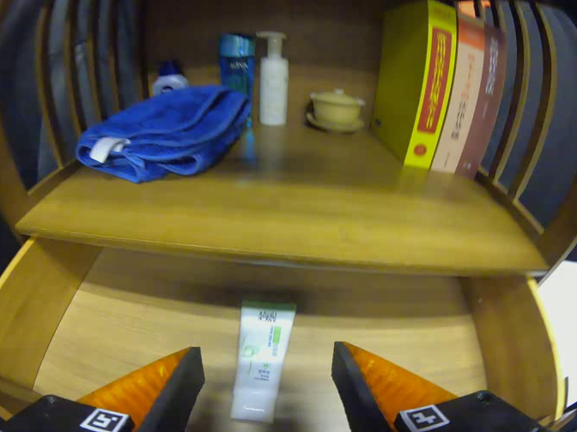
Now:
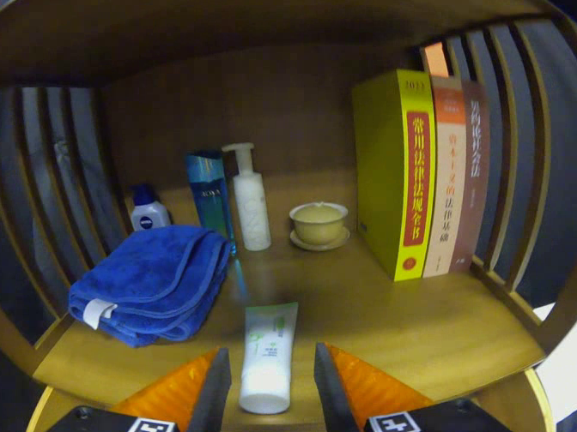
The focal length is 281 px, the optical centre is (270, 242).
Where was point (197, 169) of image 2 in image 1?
[231, 45]
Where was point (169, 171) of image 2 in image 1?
[199, 52]
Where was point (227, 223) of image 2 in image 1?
[248, 94]
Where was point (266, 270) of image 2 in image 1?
[277, 141]
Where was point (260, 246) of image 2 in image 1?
[275, 121]
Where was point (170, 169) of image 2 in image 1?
[201, 50]
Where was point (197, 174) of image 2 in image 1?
[229, 50]
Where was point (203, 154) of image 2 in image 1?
[238, 34]
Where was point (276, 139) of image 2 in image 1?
[306, 37]
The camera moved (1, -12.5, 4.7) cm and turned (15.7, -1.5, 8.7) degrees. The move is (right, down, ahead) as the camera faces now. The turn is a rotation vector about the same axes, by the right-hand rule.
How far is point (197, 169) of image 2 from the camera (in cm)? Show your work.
Match in image 1: (231, 45)
Lens distortion: too large to triangulate
Depth by eye ≈ 38.1 cm
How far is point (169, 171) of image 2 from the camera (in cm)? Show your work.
Match in image 1: (199, 52)
Lens distortion: too large to triangulate
Depth by eye ≈ 45.6 cm
